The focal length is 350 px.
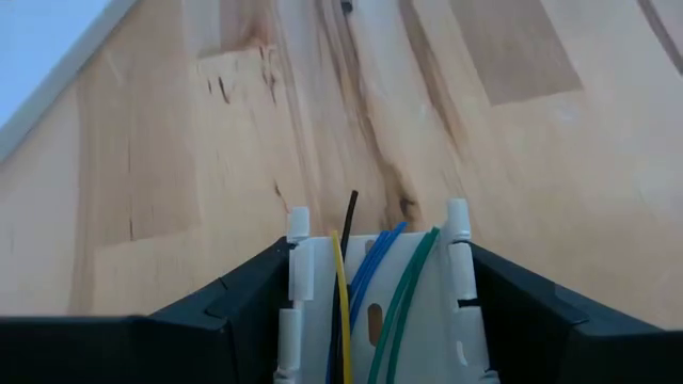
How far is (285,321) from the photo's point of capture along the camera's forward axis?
0.09 m

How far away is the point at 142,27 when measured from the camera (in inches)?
6.73

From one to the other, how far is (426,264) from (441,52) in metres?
0.10

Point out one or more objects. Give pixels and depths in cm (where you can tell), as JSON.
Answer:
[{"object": "cables", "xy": [406, 282]}, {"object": "white slotted channel", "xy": [427, 324], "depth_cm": 11.5}]

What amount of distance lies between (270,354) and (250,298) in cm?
2.1

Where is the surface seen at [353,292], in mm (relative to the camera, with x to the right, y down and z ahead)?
(3, 34, 119)

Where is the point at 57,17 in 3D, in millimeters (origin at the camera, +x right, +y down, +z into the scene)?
(-144, -89, 171)

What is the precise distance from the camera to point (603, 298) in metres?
0.13

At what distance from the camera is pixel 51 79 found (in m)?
0.16

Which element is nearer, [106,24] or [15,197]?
[15,197]

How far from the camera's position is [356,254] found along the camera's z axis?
12.5cm

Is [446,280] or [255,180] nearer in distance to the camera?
[446,280]

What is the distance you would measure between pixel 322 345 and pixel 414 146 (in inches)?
3.40

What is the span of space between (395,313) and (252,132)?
0.312ft

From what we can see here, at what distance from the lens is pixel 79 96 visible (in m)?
0.16

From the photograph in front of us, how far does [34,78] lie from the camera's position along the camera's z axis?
6.24 inches

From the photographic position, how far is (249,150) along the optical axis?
0.15m
